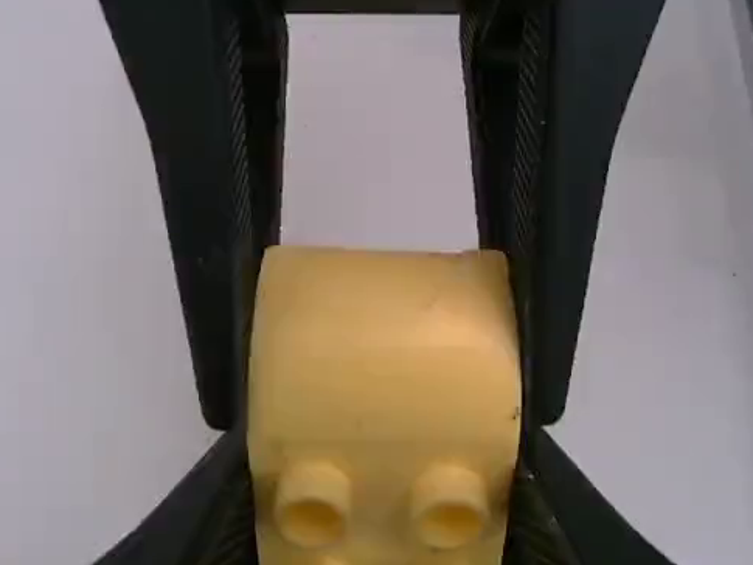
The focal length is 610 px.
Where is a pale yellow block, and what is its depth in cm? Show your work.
Position in the image: (385, 379)
Edge pixels: (249, 413), (519, 413)
Apparent span = 519 - 249 = 270 px
Physical span: about 3.1 cm
Depth = focal length * physical span / apparent span = 610 * 3.1 / 270 = 7.0 cm
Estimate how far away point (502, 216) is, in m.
0.090
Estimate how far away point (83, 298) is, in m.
0.286
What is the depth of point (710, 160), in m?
0.411
